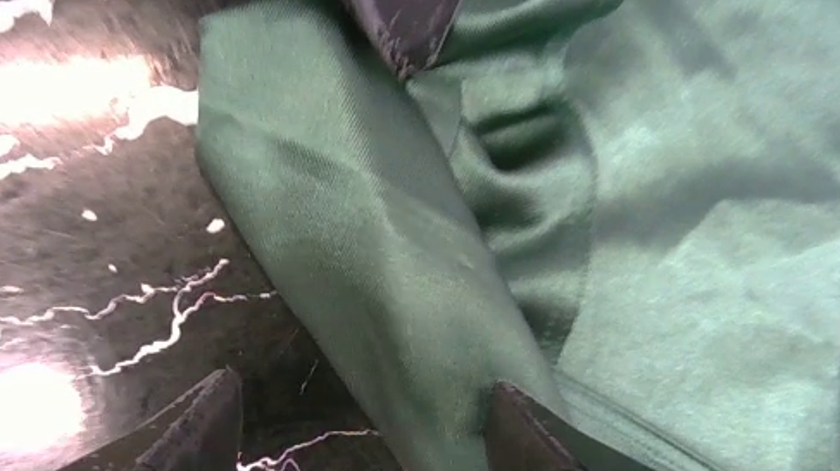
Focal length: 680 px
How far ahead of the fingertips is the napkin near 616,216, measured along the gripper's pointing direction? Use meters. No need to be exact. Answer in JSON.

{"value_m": 0.07}

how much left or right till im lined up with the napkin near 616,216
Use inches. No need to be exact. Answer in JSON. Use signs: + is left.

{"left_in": -3}

